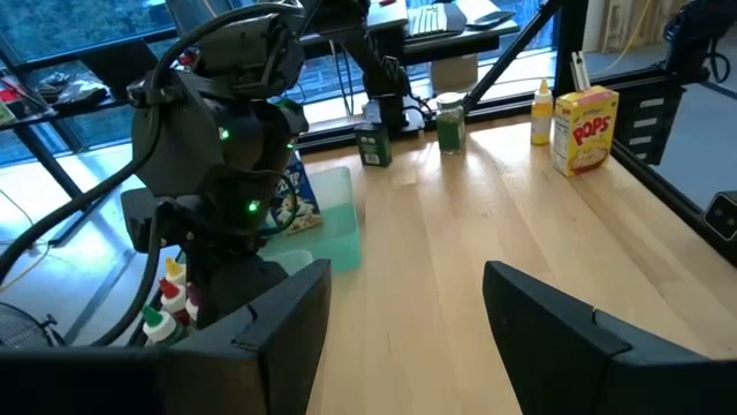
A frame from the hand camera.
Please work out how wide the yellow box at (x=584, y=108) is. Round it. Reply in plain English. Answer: It's about 3 in across.
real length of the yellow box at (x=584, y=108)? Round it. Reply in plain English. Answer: That's around 5 in.
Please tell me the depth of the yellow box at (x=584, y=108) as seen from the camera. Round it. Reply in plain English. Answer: 21 in.
